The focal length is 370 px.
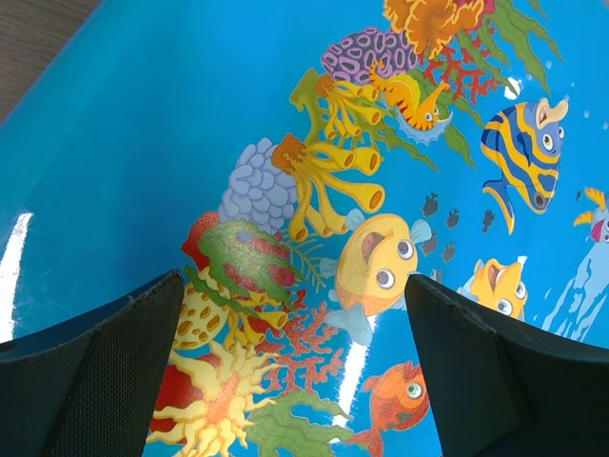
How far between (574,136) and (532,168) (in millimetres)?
38

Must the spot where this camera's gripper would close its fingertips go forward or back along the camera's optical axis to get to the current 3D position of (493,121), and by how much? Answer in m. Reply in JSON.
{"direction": "forward", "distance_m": 0.033}

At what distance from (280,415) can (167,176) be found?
0.102 meters

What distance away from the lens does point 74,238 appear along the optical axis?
0.121 metres

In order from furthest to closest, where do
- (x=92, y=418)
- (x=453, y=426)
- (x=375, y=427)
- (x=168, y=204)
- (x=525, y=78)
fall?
1. (x=525, y=78)
2. (x=375, y=427)
3. (x=168, y=204)
4. (x=453, y=426)
5. (x=92, y=418)

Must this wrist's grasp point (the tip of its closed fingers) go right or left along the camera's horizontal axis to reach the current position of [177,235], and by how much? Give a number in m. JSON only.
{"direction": "left", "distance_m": 0.042}

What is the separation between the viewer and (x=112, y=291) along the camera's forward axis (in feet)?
0.411

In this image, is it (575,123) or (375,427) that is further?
(575,123)

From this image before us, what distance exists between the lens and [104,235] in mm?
123

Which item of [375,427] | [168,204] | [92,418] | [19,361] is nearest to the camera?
[19,361]

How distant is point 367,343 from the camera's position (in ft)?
0.527

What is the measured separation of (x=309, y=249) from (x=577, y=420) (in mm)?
100

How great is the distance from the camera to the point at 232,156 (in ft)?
0.444

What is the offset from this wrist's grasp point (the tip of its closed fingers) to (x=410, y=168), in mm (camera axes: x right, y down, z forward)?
(49, -45, 14)

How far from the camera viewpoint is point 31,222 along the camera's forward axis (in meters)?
0.116

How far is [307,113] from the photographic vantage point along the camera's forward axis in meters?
0.145

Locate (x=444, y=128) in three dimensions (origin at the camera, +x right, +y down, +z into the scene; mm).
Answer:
(64, -47, 170)

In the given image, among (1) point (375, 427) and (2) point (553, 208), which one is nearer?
(1) point (375, 427)

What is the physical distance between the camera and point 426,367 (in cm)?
12.4

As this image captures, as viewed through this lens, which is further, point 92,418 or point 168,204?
point 168,204

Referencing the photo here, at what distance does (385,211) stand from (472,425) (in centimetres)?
8.9

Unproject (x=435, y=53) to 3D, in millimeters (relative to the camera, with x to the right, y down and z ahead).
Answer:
(58, -79, 166)

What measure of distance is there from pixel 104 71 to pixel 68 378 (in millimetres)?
95

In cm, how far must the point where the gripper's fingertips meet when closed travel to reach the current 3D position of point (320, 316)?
1.9

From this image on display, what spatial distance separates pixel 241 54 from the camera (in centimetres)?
13.4

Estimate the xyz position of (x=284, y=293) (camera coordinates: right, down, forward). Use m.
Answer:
(-0.008, 0.025, 0.146)

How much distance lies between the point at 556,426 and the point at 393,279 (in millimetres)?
99
